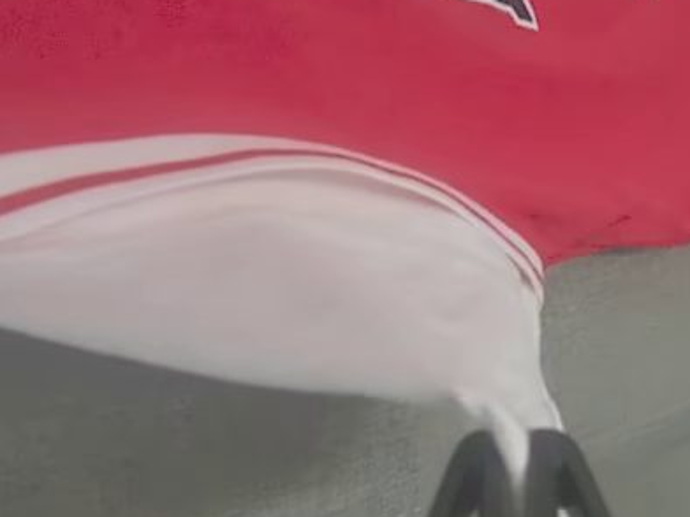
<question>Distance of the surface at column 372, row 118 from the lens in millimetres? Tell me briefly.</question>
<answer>About 229 mm.</answer>
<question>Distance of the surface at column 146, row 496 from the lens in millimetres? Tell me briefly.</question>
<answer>About 180 mm.</answer>
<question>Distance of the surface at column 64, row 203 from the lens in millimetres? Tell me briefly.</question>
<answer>About 165 mm.</answer>
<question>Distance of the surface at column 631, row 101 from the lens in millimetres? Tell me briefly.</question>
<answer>About 306 mm.</answer>
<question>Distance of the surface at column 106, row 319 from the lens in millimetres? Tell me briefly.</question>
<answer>About 162 mm.</answer>
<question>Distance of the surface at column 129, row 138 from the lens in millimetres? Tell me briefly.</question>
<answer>About 181 mm.</answer>
